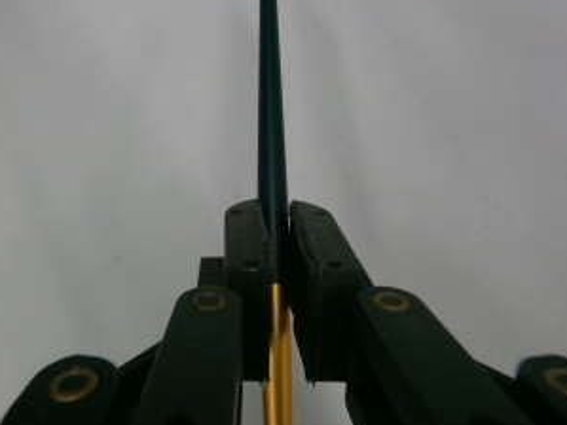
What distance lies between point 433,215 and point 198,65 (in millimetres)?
108

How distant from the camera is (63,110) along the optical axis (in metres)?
0.16

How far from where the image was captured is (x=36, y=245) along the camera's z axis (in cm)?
14.8

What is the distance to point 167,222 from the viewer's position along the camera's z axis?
0.15 metres

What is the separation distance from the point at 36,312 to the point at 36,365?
0.74 inches

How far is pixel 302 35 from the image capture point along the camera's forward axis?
0.554ft

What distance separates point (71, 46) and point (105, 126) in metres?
0.04

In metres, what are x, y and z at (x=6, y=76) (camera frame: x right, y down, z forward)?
(-0.118, -0.058, 0.162)

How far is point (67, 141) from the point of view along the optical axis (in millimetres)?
157

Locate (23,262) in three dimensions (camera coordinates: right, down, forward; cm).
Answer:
(-9.9, 1.9, 14.7)

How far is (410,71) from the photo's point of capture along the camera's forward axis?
6.56 inches

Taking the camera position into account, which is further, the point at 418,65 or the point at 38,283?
the point at 418,65

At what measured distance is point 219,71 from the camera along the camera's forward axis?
16.5cm

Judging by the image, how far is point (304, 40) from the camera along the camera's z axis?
0.17m

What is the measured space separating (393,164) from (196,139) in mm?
75

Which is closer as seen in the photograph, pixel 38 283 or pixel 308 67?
pixel 38 283

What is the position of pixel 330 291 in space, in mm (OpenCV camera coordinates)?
(8, 14, 72)

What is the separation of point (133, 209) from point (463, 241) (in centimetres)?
12.1

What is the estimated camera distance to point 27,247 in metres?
0.15

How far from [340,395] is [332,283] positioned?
3.23 inches
